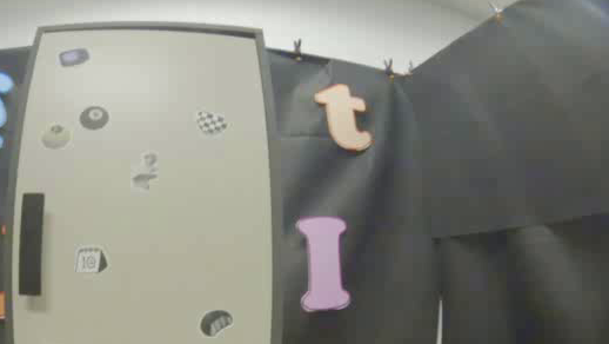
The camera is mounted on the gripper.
### From the viewpoint of this shot, is the cabinet at (149, 251) under 9.3 inches away? Answer yes or no.
no

### What is the depth value of the point at (133, 113)? Round it.
approximately 16 inches

### Tell me how far into the scene the point at (231, 30) sits, measured from the camera. Round it.
approximately 20 inches

### Tell me the distance from the viewpoint to the point at (236, 108). Round it.
approximately 18 inches

### Depth reading at the point at (15, 202)? Round it.
approximately 13 inches

